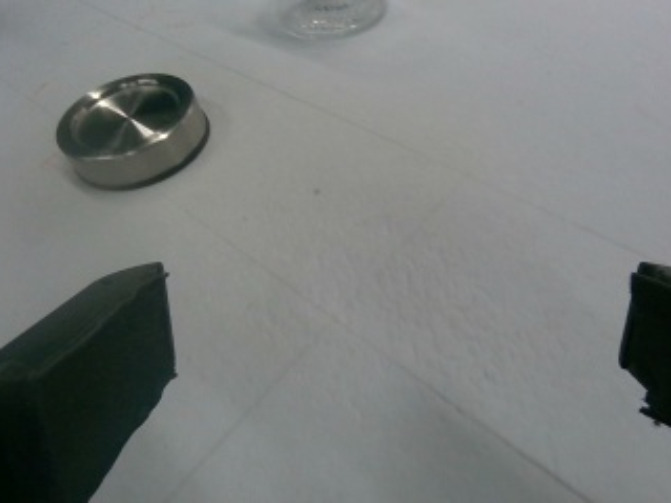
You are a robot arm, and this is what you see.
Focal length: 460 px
camera distance the spot at x=558, y=49 minus the spot at x=667, y=466 ... 127mm
camera-to-spot at x=9, y=38 distance ... 343mm
the spot at x=302, y=319 depth ... 175mm
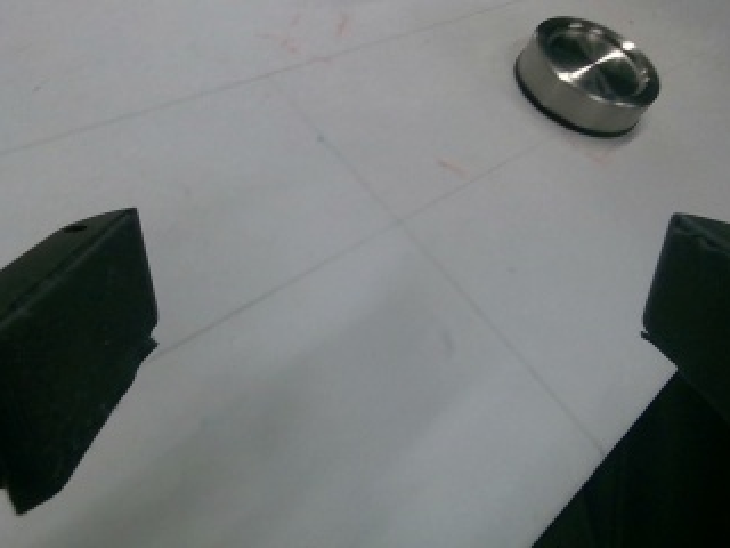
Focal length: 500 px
camera distance the spot at x=680, y=176 minus the spot at x=213, y=227 ... 81mm
camera-to-spot at x=74, y=202 distance ... 160mm
the spot at x=664, y=316 depth ... 80mm
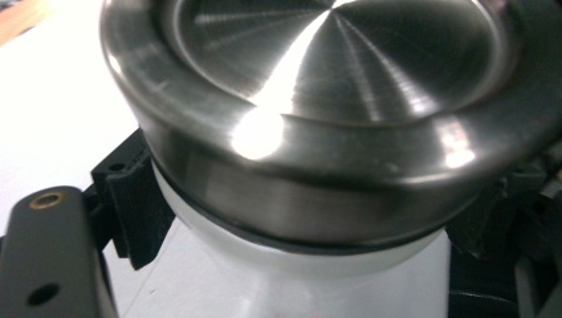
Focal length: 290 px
camera distance the spot at x=93, y=56 minus the spot at x=284, y=195 ... 278mm
camera-to-spot at x=97, y=138 distance ... 263mm
the spot at x=269, y=153 depth ... 47mm
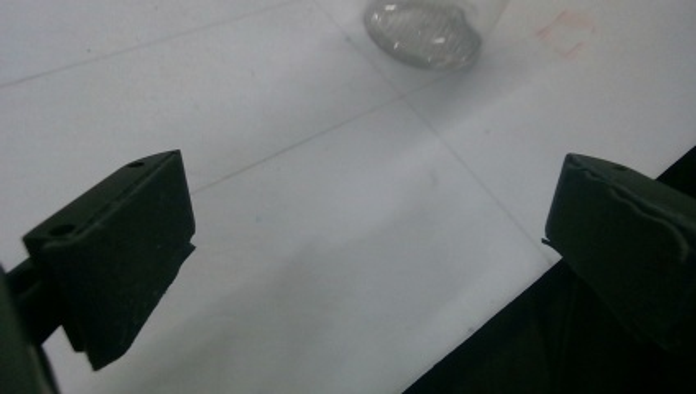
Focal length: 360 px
camera distance the spot at x=439, y=153 minus the spot at x=572, y=301 ... 27mm
camera-to-spot at x=197, y=142 distance ... 154mm
the spot at x=232, y=217 depth ... 139mm
